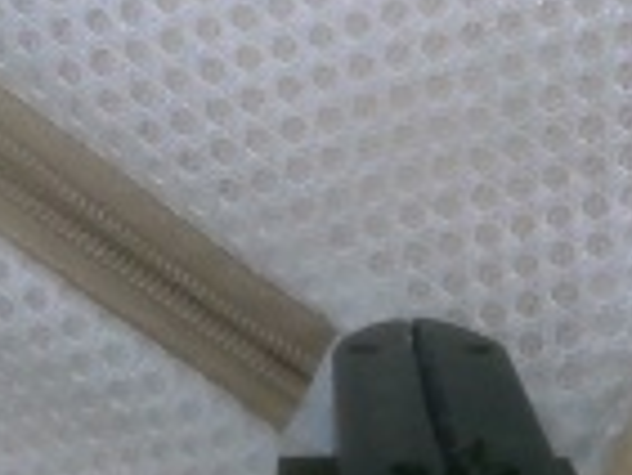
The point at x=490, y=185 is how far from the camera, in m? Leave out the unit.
0.106
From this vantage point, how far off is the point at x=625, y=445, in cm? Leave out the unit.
10.2
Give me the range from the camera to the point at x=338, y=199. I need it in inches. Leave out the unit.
4.3
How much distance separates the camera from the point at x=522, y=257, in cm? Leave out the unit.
10.4
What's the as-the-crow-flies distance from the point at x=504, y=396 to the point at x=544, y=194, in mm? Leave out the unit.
33
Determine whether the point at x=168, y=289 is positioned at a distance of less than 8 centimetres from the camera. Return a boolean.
False
